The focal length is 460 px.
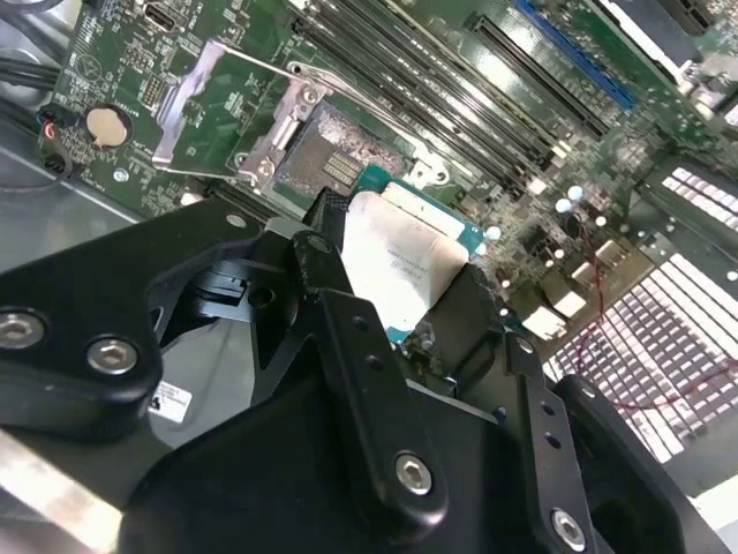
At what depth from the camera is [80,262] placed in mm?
75

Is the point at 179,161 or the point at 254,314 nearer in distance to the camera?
the point at 254,314

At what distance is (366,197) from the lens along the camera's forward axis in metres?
0.141

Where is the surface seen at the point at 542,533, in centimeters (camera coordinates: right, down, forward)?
(2.5, 3.8, 6.5)

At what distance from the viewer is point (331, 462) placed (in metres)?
0.069

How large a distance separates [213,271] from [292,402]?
41mm

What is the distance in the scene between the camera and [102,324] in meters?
0.066

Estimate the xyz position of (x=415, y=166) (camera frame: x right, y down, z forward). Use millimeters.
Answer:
(26, -58, 249)

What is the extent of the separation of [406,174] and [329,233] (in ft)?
0.444

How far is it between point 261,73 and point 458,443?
0.208m

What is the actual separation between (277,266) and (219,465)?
5.6 centimetres

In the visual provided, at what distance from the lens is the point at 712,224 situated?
0.209 meters

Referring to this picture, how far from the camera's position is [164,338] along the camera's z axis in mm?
94

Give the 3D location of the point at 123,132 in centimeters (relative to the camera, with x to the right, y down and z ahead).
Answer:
(-12.7, -7.4, 23.7)

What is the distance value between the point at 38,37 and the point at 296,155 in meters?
0.143

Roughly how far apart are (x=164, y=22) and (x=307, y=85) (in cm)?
6.9

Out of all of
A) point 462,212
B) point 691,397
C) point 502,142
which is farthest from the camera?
point 462,212

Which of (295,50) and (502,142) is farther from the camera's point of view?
(502,142)

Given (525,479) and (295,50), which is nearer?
(525,479)

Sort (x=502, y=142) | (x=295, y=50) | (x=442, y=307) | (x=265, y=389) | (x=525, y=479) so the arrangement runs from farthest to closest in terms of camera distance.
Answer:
(x=502, y=142) → (x=295, y=50) → (x=442, y=307) → (x=265, y=389) → (x=525, y=479)

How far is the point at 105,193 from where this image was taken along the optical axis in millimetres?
261

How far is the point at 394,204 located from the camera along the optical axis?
144mm

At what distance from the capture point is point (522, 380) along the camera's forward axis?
0.104m
